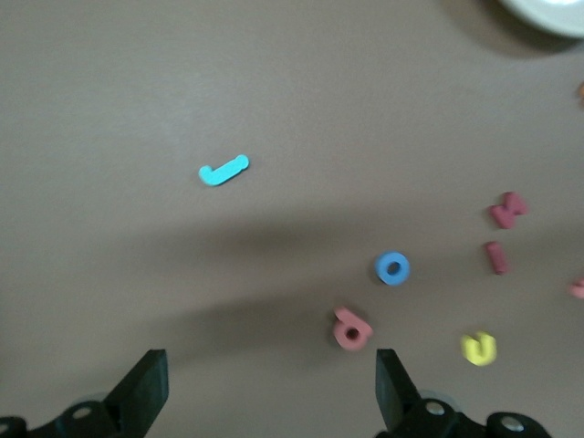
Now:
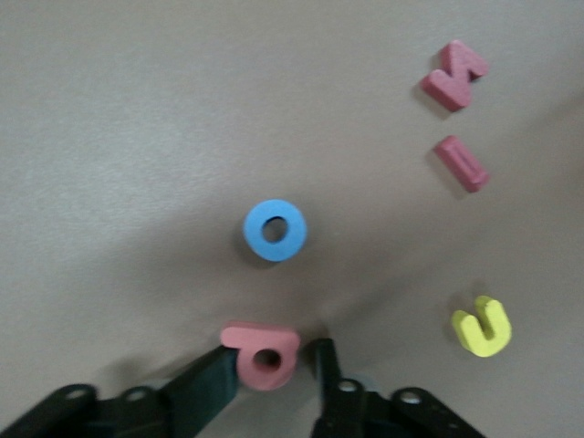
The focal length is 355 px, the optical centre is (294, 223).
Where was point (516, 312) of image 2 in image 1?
[499, 346]
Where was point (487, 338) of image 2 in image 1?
[481, 355]
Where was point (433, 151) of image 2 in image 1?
[483, 246]
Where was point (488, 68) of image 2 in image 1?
[528, 211]
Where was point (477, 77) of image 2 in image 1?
[520, 214]
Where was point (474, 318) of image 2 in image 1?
[475, 342]
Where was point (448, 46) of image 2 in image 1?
[509, 193]
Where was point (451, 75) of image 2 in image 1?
[506, 210]
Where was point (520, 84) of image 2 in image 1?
[542, 221]
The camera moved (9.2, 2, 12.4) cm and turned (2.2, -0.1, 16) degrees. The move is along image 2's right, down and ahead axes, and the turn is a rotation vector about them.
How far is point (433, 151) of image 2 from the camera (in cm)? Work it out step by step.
In image 1: (483, 246)
Lens distortion: small
With the camera's turn undone = (483, 246) rotated by (-2.2, 0.1, -16) degrees = (485, 206)
Parallax in y = 206 − 151 = 55 px
Pixels from centre = 206 − 223 = -17 px
Depth = (focal length × move down − pixels from centre × move ahead) / parallax = (355 × 2 − (-17) × 12.4) / 55 = (710 − (-210.8)) / 55 = 920.8 / 55 = 16.7 cm
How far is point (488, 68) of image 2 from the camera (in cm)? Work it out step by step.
In image 1: (528, 211)
Lens distortion: small
With the camera's turn undone = (528, 211) rotated by (-2.2, 0.1, -16) degrees = (517, 161)
Parallax in y = 161 − 68 = 93 px
Pixels from centre = 161 − 223 = -62 px
Depth = (focal length × move down − pixels from centre × move ahead) / parallax = (355 × 2 − (-62) × 12.4) / 93 = (710 − (-768.8)) / 93 = 1478.8 / 93 = 15.9 cm
